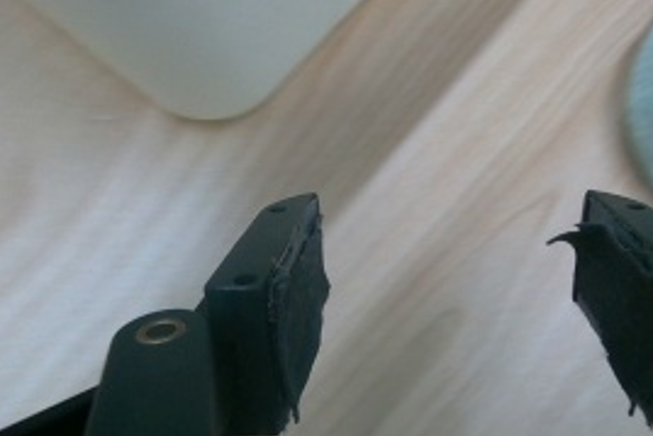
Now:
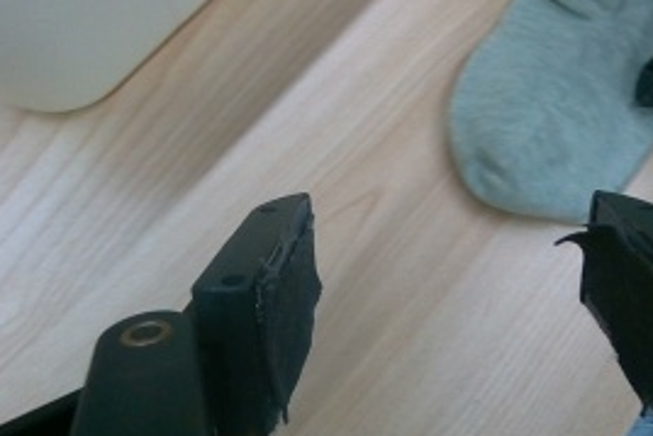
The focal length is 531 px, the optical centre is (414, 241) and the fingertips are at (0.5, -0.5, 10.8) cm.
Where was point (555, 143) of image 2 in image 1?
out of view
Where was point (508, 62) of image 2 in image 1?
out of view
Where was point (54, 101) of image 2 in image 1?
[212, 109]
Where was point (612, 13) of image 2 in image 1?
out of view
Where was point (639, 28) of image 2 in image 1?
out of view
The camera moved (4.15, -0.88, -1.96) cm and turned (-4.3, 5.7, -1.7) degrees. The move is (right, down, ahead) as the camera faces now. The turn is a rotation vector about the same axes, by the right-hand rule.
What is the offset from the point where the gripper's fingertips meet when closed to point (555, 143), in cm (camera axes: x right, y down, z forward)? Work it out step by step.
Match in image 1: out of view, so can't triangulate
Depth ≈ 20.4 cm
Right of the camera = (x - centre x) * depth / focal length = (555 - 414) * 20.4 / 531 = 5.4 cm
Down from the camera = (y - centre y) * depth / focal length = (143 - 241) * 20.4 / 531 = -3.8 cm
From the fingertips = (right, down, depth) - fingertips = (5.4, -3.8, 20.4) - (0.5, -0.5, 10.8) = (4.9, -3.3, 9.6) cm
Between the fingers? no
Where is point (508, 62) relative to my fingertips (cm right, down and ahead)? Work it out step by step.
Match in image 1: out of view, so can't triangulate
Depth ≈ 20.7 cm
Right of the camera = (x - centre x) * depth / focal length = (508 - 414) * 20.7 / 531 = 3.7 cm
Down from the camera = (y - centre y) * depth / focal length = (62 - 241) * 20.7 / 531 = -7.0 cm
From the fingertips = (right, down, depth) - fingertips = (3.7, -7.0, 20.7) - (0.5, -0.5, 10.8) = (3.2, -6.5, 9.9) cm
Between the fingers? no
